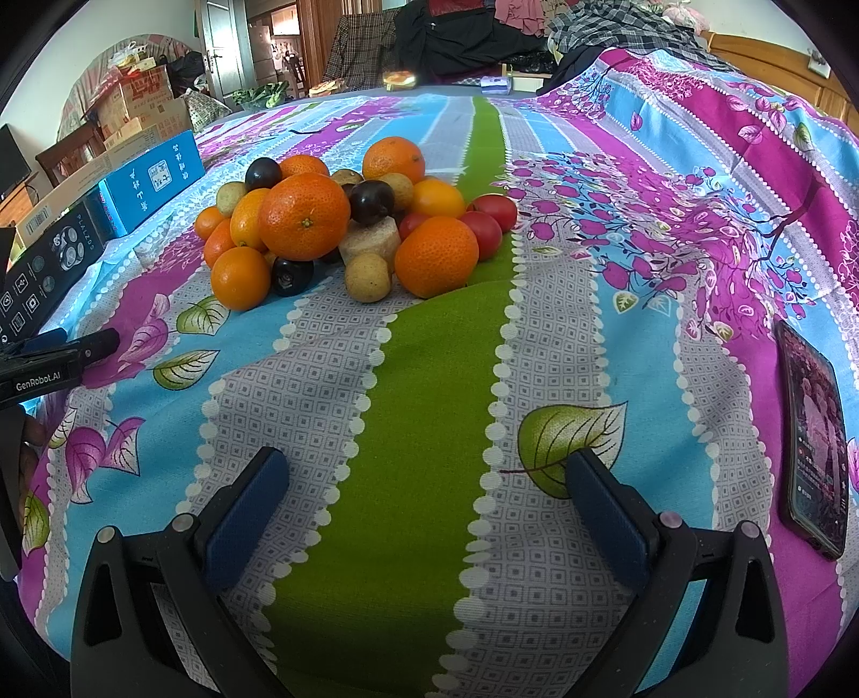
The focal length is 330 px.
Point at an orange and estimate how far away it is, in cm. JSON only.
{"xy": [434, 262], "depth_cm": 14.3}
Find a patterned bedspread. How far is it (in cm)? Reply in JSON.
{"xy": [428, 558], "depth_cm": 8.3}
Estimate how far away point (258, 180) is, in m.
0.162
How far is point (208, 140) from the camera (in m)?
0.575
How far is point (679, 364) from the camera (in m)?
0.123
